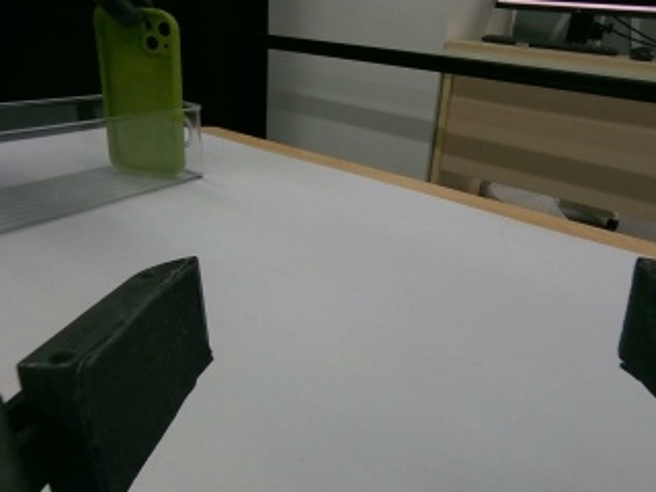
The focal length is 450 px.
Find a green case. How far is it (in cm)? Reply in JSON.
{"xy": [138, 48], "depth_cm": 41.5}
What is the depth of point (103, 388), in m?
0.062
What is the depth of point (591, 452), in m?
0.198
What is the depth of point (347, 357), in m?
0.242
